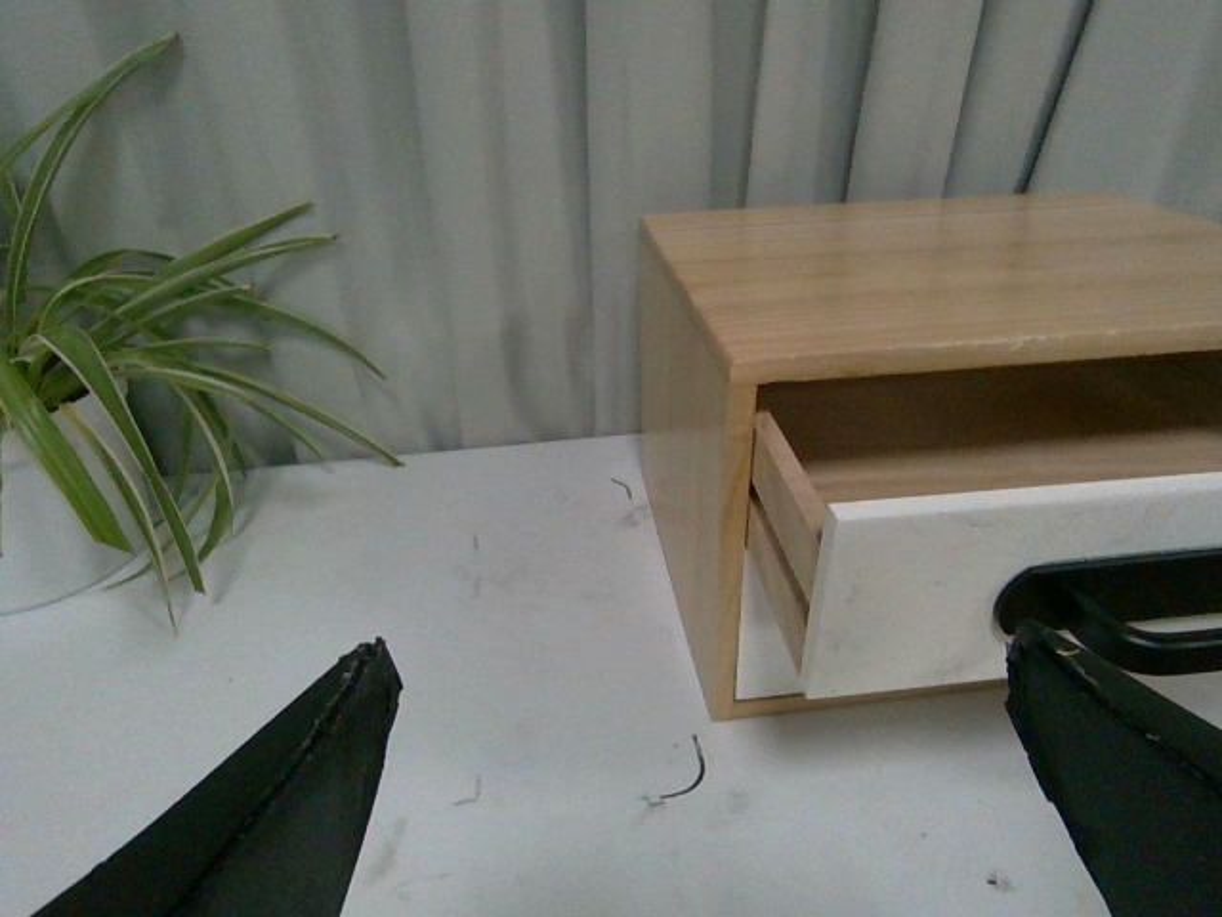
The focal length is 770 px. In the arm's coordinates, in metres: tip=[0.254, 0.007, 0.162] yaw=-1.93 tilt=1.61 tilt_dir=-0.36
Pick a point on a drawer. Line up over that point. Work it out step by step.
Drawer: pixel (917, 583)
Where the gripper would land: below the picture
Error right in the picture ~ 0.091 m
Error up in the picture ~ 0.116 m
Picture right, in the arm's axes = (cos(yaw), sin(yaw)) = (cos(-1.93), sin(-1.93)) = (-0.352, -0.936)
Picture up, in the arm's axes = (-sin(yaw), cos(yaw)) = (0.936, -0.352)
Move = error right * picture right + error up * picture up = 0.091 * (-0.352, -0.936) + 0.116 * (0.936, -0.352) = (0.077, -0.126) m
Target = tip + move = (0.254, 0.007) + (0.077, -0.126) = (0.331, -0.119) m
Distance to move = sqrt(0.077**2 + (-0.126)**2) = 0.148 m
Lined up before moving (within 0.02 m)? 0.148 >= 0.02, so no
